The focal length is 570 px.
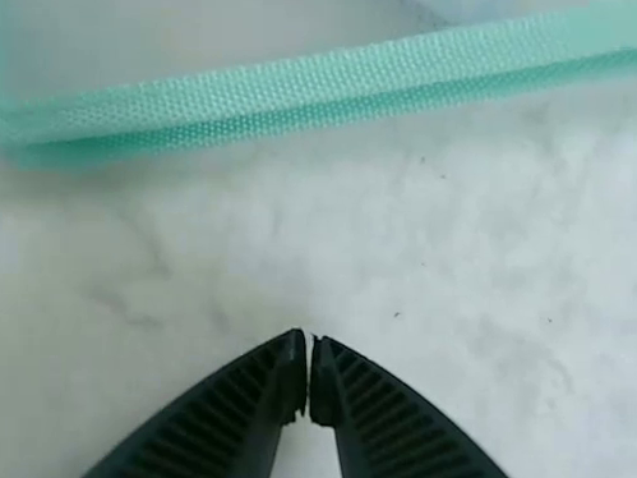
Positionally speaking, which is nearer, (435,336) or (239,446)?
(239,446)

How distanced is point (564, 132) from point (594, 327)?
0.061 meters

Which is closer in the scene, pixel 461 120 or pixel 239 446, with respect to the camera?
pixel 239 446

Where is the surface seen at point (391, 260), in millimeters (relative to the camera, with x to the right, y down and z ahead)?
(22, 6, 170)

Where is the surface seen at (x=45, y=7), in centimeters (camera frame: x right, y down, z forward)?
(-7.7, -6.5, 16.7)

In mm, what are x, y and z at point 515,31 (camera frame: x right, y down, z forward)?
(54, -56, 157)

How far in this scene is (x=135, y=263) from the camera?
0.546 feet

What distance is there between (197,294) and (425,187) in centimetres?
7.5

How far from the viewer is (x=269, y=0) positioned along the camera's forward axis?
17.1cm

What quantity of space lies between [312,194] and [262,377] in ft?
0.221

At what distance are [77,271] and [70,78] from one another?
5.4cm

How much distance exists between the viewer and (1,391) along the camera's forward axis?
0.522 ft

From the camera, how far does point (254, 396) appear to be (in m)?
0.114

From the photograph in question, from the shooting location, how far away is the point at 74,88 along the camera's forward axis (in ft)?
0.543

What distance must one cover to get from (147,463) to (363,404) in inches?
1.56

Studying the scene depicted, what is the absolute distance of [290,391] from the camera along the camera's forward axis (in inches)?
4.94

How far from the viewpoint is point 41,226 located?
16.6 centimetres

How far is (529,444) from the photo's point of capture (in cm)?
16.6

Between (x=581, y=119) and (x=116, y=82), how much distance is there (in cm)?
14.0

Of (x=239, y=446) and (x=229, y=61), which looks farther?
(x=229, y=61)

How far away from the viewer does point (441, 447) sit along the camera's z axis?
0.095 m
